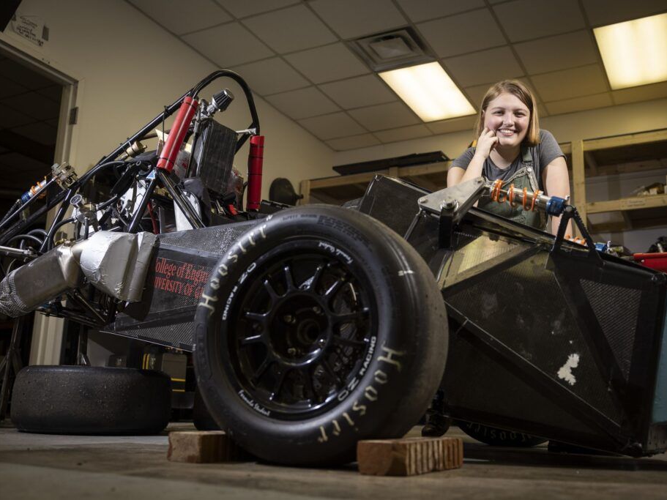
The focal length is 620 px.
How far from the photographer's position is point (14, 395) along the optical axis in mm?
2500

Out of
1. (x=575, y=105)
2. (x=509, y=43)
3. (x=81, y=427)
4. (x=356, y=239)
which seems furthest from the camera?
(x=575, y=105)

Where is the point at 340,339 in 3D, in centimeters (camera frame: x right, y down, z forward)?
(2, 19, 134)

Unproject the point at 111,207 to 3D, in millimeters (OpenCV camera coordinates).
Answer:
(-951, -182, 2699)

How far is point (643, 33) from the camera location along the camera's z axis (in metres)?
5.57

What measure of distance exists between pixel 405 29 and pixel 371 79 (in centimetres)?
102

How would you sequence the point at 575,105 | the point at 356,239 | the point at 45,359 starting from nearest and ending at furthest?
the point at 356,239
the point at 45,359
the point at 575,105

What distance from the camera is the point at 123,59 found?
17.9ft

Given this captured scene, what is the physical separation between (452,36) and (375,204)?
4425 mm

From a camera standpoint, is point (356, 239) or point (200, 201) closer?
point (356, 239)

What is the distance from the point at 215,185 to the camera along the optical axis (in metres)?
2.65

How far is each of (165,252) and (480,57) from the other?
4.84m

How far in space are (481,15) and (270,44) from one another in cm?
202

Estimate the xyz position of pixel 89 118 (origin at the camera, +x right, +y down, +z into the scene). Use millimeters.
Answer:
(-1951, -1049, 5040)

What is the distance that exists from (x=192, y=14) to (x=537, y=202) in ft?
16.0

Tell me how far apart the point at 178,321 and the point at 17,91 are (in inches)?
232

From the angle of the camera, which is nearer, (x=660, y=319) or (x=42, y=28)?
(x=660, y=319)

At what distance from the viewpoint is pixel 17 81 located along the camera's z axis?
260 inches

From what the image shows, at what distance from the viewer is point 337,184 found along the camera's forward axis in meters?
7.53

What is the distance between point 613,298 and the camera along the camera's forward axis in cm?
153

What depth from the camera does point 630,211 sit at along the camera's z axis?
6.36 metres

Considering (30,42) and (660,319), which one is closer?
(660,319)

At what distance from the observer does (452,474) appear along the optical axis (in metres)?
1.31
